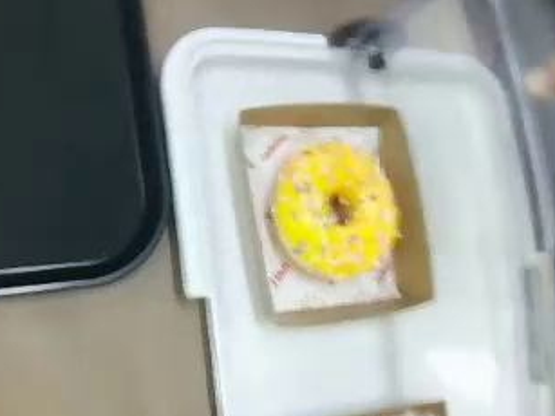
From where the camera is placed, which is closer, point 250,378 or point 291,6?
point 250,378

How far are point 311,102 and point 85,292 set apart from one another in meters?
0.218

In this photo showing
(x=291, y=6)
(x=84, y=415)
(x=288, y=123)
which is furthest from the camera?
(x=291, y=6)

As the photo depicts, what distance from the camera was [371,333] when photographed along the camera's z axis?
0.462 meters

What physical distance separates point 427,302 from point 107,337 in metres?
0.219

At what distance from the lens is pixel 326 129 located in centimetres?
47.2

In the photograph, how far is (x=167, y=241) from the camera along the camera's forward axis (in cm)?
41.3

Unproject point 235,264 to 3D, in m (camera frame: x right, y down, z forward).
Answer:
(-0.027, 0.037, 0.425)

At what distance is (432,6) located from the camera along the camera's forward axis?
404 millimetres

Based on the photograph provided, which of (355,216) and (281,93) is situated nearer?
(355,216)

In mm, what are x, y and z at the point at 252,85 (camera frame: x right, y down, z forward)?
(-17, -87, 458)

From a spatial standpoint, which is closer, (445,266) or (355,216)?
(355,216)

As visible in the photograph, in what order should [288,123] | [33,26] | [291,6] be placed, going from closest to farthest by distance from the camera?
[33,26] < [288,123] < [291,6]

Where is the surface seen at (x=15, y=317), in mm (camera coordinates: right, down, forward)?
(-156, 64, 363)

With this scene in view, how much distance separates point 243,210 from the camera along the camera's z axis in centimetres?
43.6

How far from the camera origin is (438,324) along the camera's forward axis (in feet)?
1.613

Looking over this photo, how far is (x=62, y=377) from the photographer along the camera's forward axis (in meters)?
0.367

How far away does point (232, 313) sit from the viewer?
1.364ft

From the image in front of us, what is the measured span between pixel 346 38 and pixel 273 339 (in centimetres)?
21.3

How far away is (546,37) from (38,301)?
33.8cm

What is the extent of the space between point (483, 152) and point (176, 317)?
0.307 m

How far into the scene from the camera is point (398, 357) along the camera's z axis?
1.539ft

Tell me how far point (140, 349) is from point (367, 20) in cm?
26.4
